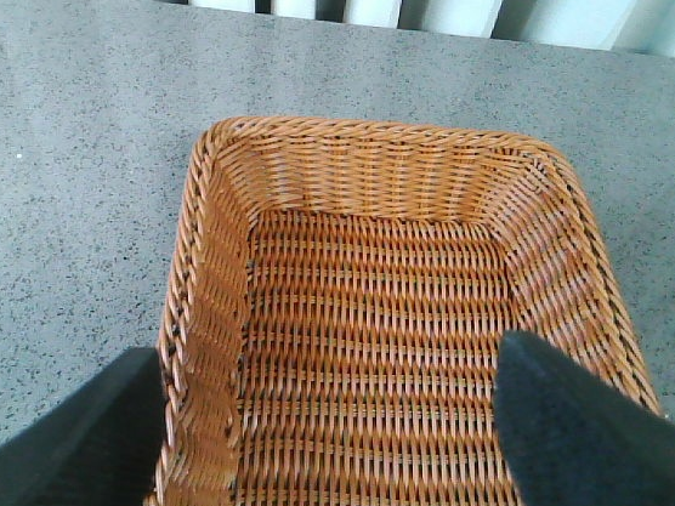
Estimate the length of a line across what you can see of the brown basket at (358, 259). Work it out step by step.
Real size ≈ 24.2 cm
Edges: (163, 328), (635, 344)
Size in pixels = √((635 - 163)² + (344 - 328)²) = 472 px
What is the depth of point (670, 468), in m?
0.069
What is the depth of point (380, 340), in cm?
36.0
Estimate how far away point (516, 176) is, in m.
0.405
